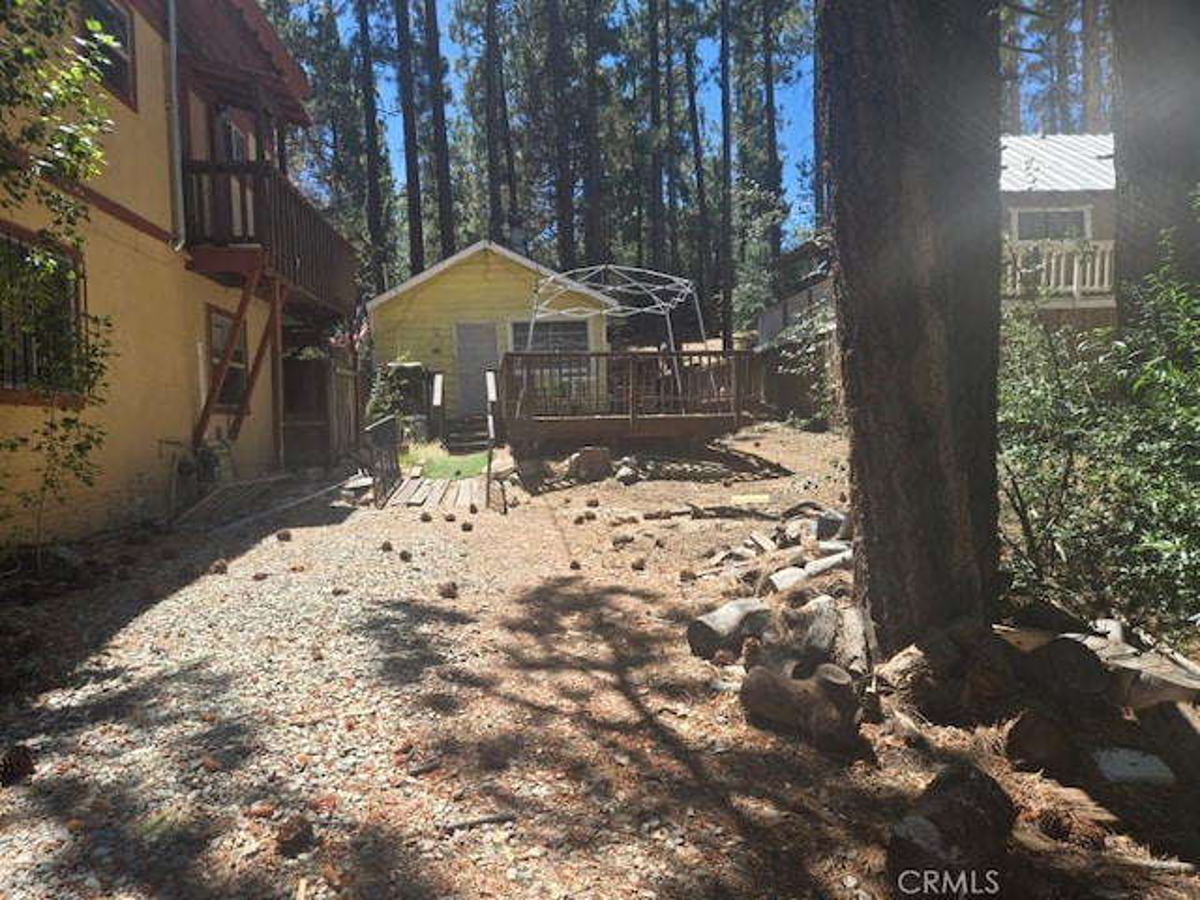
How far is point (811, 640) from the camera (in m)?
3.605
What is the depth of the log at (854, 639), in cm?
361.5
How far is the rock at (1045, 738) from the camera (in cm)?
291.0
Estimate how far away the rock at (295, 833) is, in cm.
232.8
